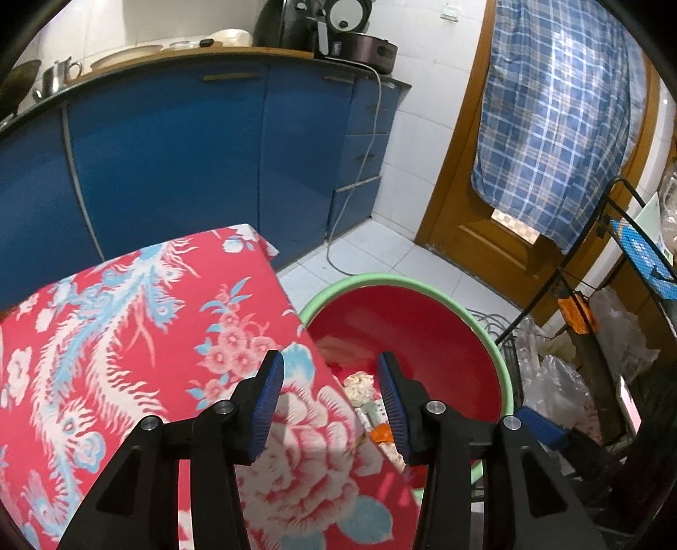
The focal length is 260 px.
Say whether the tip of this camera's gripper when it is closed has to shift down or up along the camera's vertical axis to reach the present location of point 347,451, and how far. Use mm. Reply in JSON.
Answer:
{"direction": "down", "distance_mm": 72}

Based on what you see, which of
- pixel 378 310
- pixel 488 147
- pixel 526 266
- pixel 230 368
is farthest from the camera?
pixel 526 266

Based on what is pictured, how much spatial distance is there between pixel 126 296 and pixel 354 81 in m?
0.905

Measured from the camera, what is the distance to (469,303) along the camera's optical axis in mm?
1095

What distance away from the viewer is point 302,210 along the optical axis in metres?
0.921

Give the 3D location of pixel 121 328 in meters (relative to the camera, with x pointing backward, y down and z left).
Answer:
(-0.180, 0.036, 0.194)

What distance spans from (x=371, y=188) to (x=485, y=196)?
56.1 centimetres

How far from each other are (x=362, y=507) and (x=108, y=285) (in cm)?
31.1

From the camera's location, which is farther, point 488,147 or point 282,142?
point 488,147

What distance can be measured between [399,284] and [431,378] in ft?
0.573

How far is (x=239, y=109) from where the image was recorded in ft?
1.555

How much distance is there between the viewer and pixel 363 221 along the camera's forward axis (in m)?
1.375

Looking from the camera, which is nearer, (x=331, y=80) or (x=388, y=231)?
(x=331, y=80)

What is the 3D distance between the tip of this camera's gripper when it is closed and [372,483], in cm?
9.5

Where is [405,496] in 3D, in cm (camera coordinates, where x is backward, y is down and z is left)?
(-13.0, 13.8, -4.8)

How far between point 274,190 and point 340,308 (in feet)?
1.916

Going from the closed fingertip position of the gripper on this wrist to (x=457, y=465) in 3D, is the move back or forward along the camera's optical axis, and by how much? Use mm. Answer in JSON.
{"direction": "back", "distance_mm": 80}

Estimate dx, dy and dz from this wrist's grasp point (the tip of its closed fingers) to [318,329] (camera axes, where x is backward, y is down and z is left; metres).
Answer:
(-0.156, 0.009, 0.016)

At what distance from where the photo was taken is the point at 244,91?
17.61 inches

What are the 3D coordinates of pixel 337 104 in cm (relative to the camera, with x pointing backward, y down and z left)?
(-70.2, -60.7, -1.3)

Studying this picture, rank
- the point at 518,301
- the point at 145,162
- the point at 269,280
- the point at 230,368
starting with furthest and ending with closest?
the point at 518,301
the point at 145,162
the point at 269,280
the point at 230,368

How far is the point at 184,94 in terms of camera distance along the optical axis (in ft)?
1.138

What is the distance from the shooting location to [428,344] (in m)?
0.350

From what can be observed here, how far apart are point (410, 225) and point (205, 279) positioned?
1255 mm

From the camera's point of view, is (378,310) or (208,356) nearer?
(208,356)

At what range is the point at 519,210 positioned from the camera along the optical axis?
88.3 cm

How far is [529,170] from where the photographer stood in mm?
771
